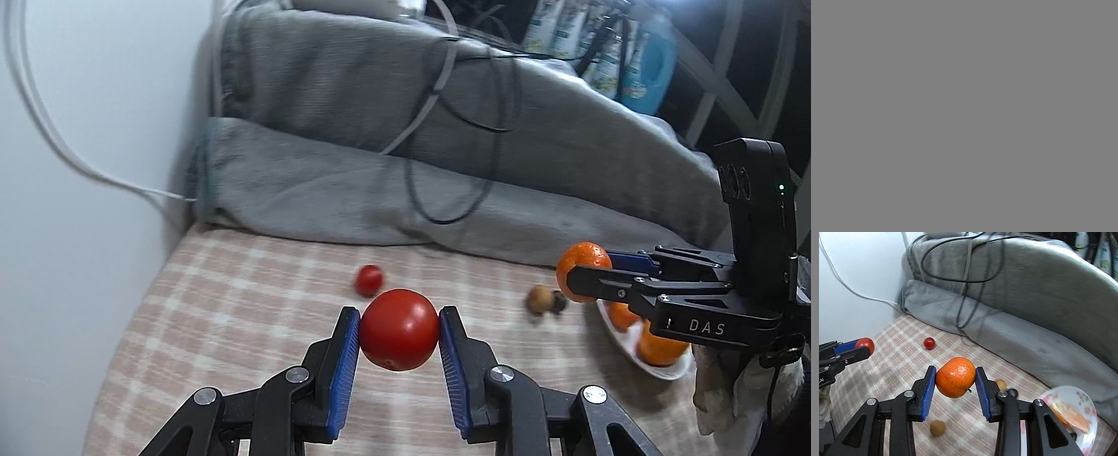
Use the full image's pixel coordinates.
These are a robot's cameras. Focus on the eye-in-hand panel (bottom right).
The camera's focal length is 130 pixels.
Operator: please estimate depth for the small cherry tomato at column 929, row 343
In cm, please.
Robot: Roughly 26.6 cm from the viewpoint.
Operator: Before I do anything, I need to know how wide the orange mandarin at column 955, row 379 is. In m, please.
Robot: It's about 0.040 m across.
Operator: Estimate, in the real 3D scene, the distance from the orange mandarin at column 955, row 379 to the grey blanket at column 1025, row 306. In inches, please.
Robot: The distance is about 6.9 in.
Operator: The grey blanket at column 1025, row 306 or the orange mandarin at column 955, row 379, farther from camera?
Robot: I think the grey blanket.
